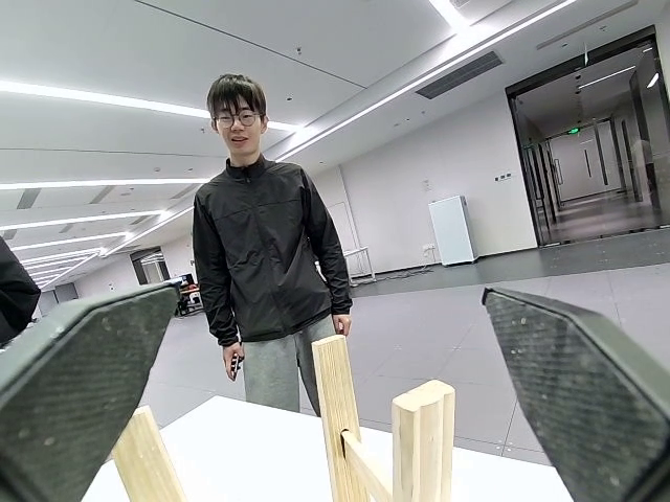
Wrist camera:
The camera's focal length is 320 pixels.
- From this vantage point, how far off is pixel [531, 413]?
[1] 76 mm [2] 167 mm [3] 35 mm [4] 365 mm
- 1
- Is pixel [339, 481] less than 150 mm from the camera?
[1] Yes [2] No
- 2
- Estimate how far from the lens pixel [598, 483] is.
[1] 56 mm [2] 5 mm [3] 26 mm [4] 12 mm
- 1
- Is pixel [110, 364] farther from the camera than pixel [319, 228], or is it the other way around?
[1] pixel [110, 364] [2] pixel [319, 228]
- 2
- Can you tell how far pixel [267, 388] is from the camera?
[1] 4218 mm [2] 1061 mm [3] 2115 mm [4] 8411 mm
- 2
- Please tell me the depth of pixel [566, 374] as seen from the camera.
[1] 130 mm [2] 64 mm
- 2
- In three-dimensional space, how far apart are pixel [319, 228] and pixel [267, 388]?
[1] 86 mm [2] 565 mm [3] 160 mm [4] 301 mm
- 2
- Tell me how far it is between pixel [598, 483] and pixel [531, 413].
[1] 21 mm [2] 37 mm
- 1
